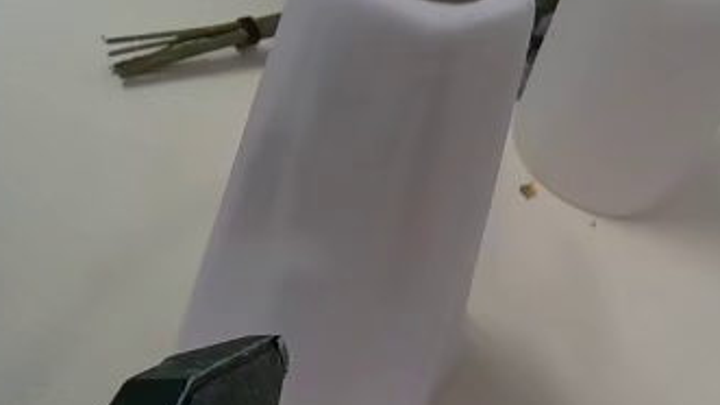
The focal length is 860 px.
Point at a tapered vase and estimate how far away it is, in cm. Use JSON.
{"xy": [366, 173], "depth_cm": 16.7}
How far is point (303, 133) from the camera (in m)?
0.17
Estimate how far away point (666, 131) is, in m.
0.31
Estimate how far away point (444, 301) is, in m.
0.20
